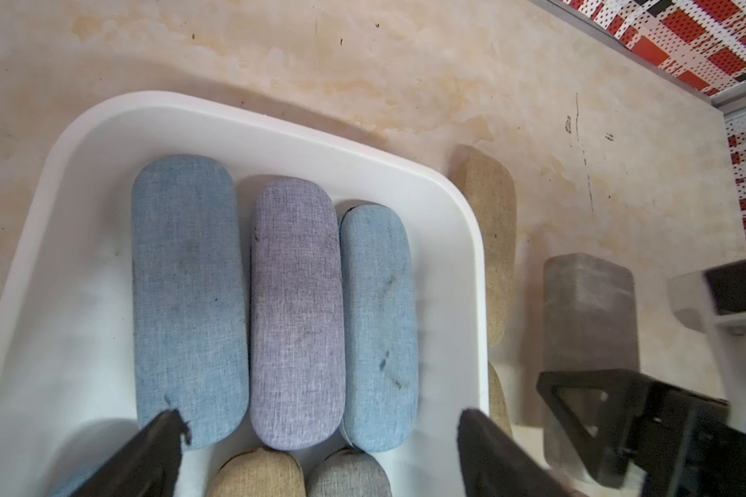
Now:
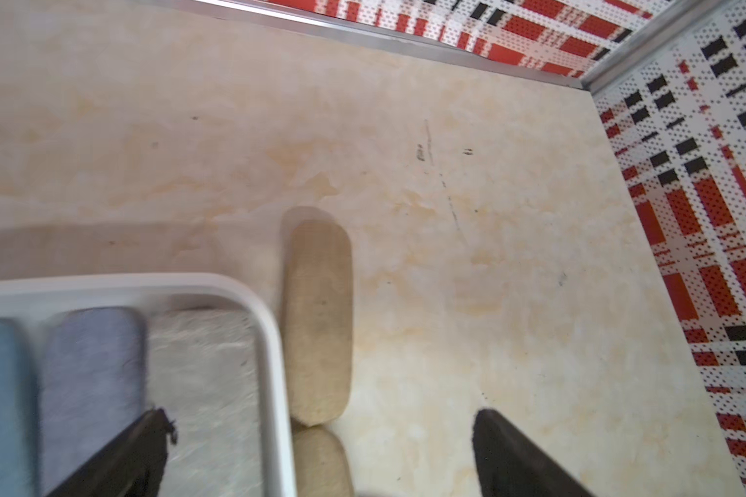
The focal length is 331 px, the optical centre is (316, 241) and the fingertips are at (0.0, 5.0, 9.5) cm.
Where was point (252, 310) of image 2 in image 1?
[464, 215]
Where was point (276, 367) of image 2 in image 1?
[480, 271]
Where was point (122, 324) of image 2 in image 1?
[323, 200]
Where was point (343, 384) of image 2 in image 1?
[503, 317]
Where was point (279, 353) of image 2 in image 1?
[482, 260]
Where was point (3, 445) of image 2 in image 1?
[229, 277]
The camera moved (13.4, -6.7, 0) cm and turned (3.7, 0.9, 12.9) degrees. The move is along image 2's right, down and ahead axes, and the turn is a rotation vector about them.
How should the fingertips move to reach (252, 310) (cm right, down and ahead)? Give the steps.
Match in image 1: (464, 215)
Lens distortion: small
Without the rotation = (464, 215) rotated by (-3.7, -0.9, -12.9) degrees = (450, 205)
Shift in x = 450 - 252 = 198 px
Pixels from centre = 450 - 316 = 134 px
Depth = (focal length * move right - pixels from centre * move ahead) / shift = (331 * 13.4 - 134 * 0) / 198 = (4435.4 - 0) / 198 = 4435.4 / 198 = 22.4 cm
Right of the camera ≈ -4.3 cm
Down from the camera ≈ 4.4 cm
From the fingertips = (right, down, depth) - fingertips = (-4.3, 4.4, 22.4) - (0.0, 5.0, 9.5) = (-4.3, -0.6, 12.9) cm
If I closed now, would that point be between the fingertips? no
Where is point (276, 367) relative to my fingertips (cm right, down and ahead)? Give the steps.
Match in image 1: (480, 271)
Lens distortion: small
Without the rotation = (480, 271) rotated by (-3.7, -0.9, -12.9) degrees = (479, 255)
Shift in x = 479 - 276 = 203 px
Pixels from centre = 479 - 316 = 163 px
Depth = (focal length * move right - pixels from centre * move ahead) / shift = (331 * 13.4 - 163 * 0) / 203 = (4435.4 - 0) / 203 = 4435.4 / 203 = 21.8 cm
Right of the camera ≈ -2.6 cm
Down from the camera ≈ 7.8 cm
From the fingertips = (right, down, depth) - fingertips = (-2.6, 7.8, 21.8) - (0.0, 5.0, 9.5) = (-2.6, 2.8, 12.3) cm
If I closed now, would that point be between the fingertips? no
